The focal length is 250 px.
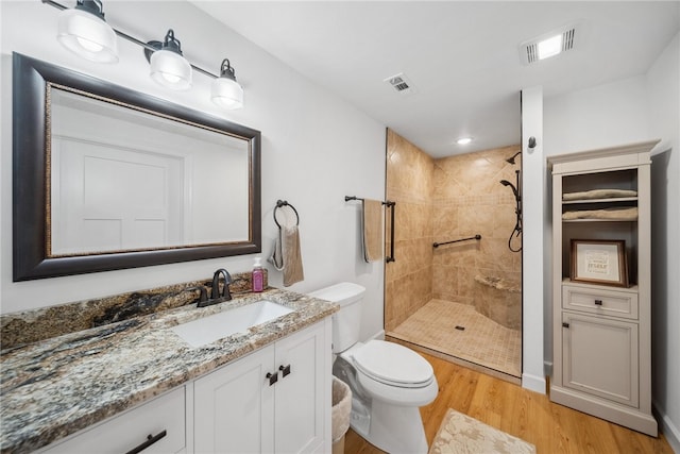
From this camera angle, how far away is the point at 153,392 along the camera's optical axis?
61cm

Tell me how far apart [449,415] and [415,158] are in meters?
2.75

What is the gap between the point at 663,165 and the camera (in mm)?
1571

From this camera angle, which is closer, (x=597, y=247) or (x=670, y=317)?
(x=670, y=317)

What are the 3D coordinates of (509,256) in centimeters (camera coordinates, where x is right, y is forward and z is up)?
(228, 337, -40)

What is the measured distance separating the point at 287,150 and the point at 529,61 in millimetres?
1678

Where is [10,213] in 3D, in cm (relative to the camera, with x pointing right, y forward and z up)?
(-105, 80, 4)

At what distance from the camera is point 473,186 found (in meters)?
3.63

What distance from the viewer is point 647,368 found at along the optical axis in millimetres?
1524

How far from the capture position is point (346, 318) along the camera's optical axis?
1.70m

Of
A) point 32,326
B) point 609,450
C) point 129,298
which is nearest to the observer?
point 32,326

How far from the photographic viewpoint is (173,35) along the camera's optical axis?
111cm

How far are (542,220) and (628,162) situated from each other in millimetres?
558

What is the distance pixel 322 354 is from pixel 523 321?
1750mm

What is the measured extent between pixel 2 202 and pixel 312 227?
1.38m

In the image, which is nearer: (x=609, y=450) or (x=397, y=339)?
(x=609, y=450)

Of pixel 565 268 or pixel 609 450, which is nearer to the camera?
pixel 609 450

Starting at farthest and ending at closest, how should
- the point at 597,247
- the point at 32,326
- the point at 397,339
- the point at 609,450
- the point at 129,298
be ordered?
the point at 397,339
the point at 597,247
the point at 609,450
the point at 129,298
the point at 32,326

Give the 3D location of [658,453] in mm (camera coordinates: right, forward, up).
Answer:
(1773, 1399, -1261)

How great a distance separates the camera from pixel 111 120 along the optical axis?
99 centimetres

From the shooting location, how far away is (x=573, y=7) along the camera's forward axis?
1.24 meters

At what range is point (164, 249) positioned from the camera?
1.13 metres

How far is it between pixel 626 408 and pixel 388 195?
7.42 feet
